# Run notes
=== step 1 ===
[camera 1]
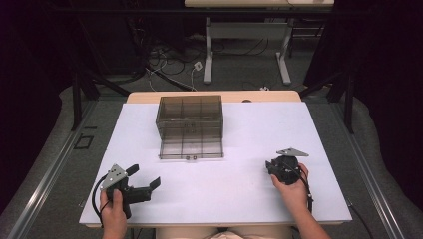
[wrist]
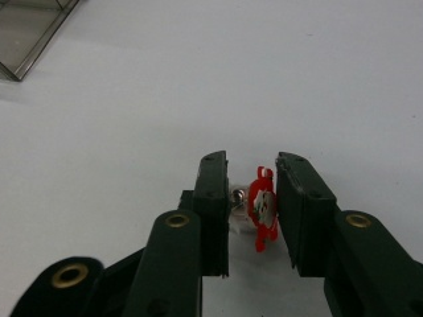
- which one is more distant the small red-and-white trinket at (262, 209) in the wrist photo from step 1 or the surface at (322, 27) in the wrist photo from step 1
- The surface at (322, 27) in the wrist photo from step 1
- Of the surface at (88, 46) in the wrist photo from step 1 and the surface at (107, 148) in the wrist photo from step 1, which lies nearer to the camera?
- The surface at (107, 148) in the wrist photo from step 1
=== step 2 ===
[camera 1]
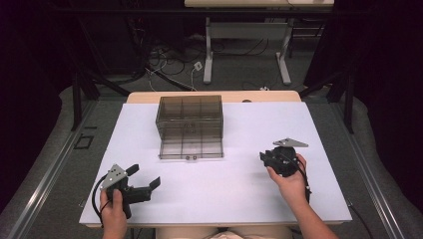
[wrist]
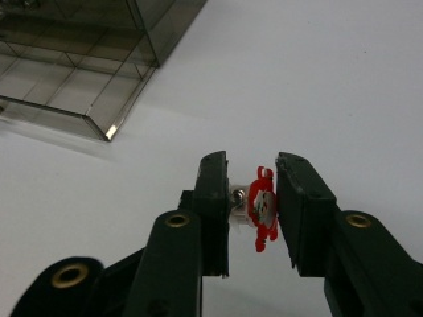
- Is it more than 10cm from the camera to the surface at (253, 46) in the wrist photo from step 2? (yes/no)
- Yes
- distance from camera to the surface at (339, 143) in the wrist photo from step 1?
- 13.4cm
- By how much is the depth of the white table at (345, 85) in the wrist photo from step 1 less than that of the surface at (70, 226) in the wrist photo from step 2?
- 3.7cm
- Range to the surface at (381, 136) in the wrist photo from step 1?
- 13.3cm
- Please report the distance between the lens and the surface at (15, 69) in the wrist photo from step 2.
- 28.8cm
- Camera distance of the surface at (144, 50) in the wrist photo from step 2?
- 23.8cm
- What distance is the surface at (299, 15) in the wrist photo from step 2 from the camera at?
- 27.4cm
